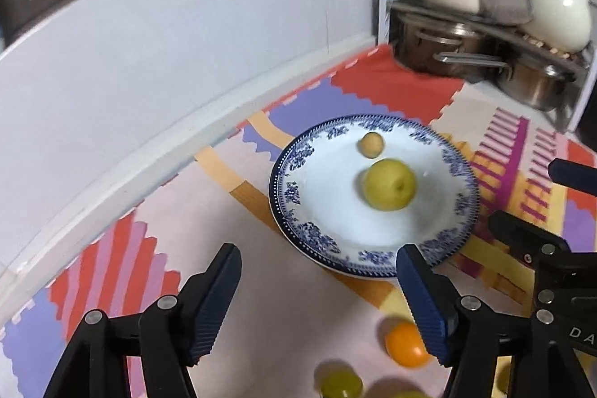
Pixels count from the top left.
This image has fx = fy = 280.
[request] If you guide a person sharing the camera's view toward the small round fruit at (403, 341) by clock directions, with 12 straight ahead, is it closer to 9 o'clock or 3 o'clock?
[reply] 3 o'clock
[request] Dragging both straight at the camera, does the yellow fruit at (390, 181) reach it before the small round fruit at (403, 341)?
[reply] no
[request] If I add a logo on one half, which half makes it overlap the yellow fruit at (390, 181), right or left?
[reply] right
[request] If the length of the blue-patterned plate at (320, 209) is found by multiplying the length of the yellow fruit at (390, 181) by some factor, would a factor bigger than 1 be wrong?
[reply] no
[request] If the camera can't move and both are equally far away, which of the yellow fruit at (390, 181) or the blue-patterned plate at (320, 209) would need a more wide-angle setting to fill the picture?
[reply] the blue-patterned plate
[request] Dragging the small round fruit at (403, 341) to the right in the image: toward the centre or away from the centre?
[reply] away from the centre
